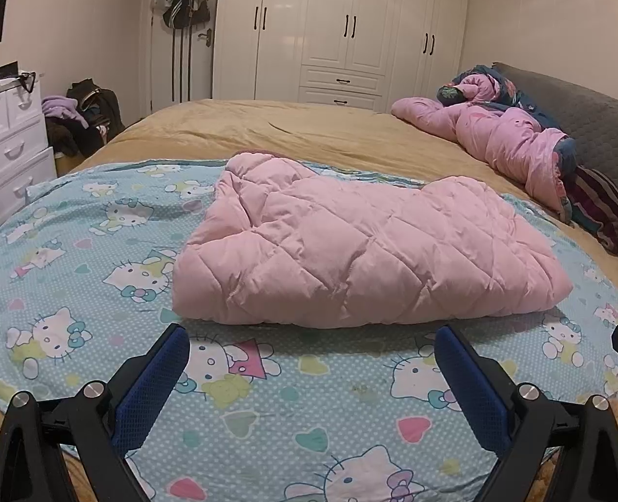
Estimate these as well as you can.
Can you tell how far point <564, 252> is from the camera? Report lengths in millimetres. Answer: 558 millimetres.
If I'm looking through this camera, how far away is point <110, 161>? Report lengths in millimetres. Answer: 697 millimetres.
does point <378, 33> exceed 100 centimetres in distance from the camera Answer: yes
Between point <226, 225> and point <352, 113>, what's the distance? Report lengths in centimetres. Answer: About 153.8 centimetres, straight-line.
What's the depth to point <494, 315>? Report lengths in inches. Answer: I'd estimate 13.5 inches.
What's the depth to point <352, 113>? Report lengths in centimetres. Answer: That's 161.5 centimetres.
